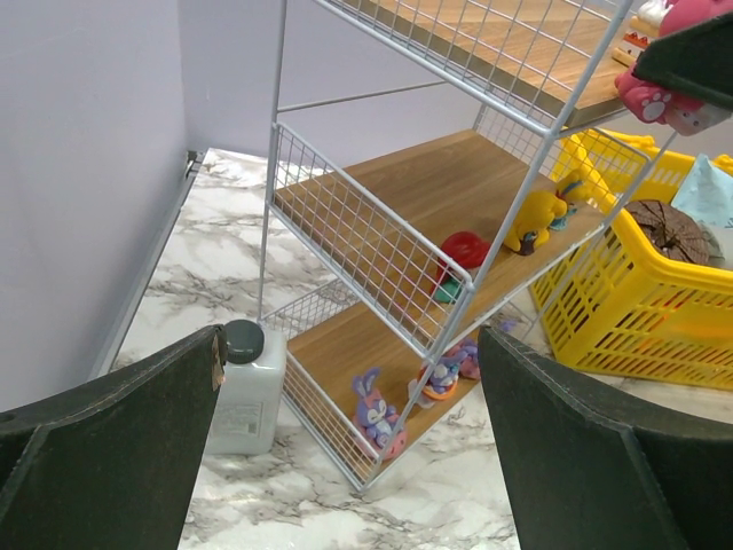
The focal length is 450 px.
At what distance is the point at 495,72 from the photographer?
202 mm

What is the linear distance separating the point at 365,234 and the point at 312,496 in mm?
275

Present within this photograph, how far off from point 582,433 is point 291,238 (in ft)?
2.162

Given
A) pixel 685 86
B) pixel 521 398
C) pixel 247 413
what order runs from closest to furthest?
pixel 521 398 → pixel 685 86 → pixel 247 413

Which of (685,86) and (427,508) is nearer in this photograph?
(685,86)

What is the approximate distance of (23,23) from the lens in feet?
1.086

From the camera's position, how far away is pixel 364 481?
46.0 cm

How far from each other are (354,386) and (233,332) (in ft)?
0.510

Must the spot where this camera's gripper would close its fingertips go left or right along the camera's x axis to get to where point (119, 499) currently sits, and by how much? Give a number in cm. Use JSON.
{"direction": "left", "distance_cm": 4.3}

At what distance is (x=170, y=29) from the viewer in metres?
0.657

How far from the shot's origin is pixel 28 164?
1.163 ft

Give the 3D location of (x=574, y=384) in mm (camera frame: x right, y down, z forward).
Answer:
(43, 22, 93)

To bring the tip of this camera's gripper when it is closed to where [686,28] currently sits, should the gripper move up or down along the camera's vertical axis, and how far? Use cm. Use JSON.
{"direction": "up", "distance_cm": 11.7}

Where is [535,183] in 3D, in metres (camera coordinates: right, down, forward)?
(0.178, -0.104, 0.480)

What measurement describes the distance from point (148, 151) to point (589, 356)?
678 millimetres

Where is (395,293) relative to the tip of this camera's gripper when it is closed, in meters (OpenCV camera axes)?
(0.025, -0.009, 0.175)

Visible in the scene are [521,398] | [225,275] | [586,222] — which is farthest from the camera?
[225,275]

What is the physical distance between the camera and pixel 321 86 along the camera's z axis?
772 mm

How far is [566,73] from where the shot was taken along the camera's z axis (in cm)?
21.6

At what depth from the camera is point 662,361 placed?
2.034 feet

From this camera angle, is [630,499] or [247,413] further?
[247,413]

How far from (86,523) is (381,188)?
1.196ft

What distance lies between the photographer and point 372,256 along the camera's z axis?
13.69 inches

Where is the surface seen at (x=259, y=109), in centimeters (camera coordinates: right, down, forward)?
(-19.7, -30.6, 79.8)

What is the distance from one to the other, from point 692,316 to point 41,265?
694mm

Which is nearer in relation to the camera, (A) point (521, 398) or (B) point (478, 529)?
(A) point (521, 398)

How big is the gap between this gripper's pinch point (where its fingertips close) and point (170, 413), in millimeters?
60
